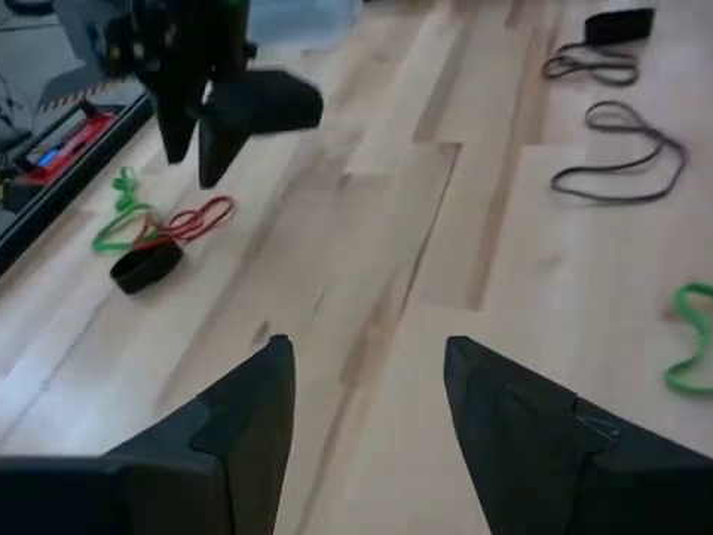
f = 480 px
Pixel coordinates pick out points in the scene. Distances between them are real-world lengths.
Euclidean the spot at pixel (204, 289)–the spot at pixel (355, 335)	12 cm
line length the spot at pixel (588, 24) to the spot at pixel (204, 347)	41 cm
distance the spot at pixel (615, 303) to the spot at pixel (155, 127)	48 cm
camera depth of the spot at pixel (615, 303)	27 cm
camera-to-spot at pixel (204, 347) distance	31 cm
